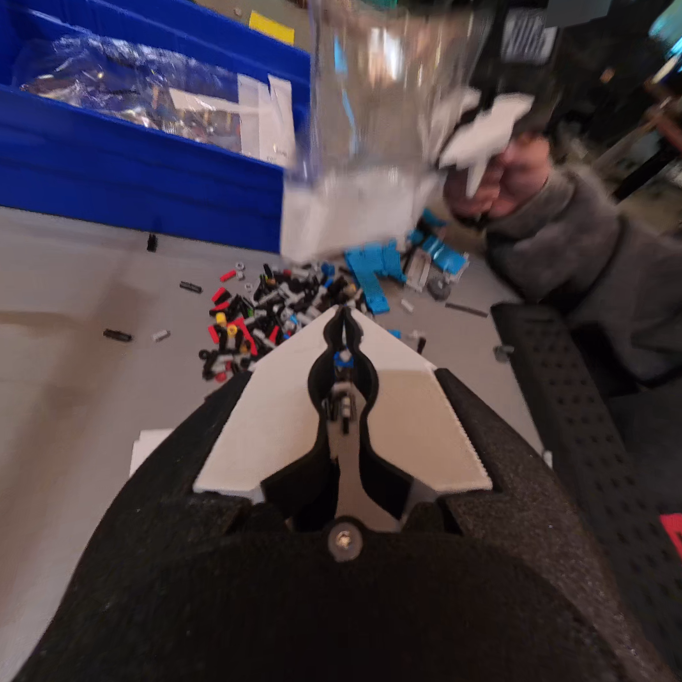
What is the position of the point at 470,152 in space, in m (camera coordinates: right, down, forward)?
(0.088, -0.127, 0.209)

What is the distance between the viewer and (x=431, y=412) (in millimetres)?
81

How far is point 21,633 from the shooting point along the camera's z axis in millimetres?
156

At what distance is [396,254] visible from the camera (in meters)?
0.382

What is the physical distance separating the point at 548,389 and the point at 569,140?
299.0cm

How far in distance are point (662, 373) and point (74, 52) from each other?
705 millimetres

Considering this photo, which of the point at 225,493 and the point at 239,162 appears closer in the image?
the point at 225,493

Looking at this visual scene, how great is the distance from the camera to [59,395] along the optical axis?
205 millimetres

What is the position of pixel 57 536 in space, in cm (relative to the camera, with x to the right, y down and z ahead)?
(-15.4, 10.6, 17.5)

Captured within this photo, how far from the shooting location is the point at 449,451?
0.071m

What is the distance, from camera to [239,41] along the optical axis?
1.047 feet

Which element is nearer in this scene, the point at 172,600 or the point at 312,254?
the point at 172,600

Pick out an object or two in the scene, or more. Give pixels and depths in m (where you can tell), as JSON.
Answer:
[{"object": "black perforated mat", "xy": [574, 390], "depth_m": 0.352}, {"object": "clear plastic bag", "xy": [380, 127]}, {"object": "blue bin", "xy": [117, 175], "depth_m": 0.229}]

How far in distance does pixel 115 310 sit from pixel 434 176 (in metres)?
0.252

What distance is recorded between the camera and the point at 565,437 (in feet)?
1.039

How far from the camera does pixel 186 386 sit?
233 mm

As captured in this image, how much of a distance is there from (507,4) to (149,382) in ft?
1.279

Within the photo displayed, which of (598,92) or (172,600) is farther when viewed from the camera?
(598,92)
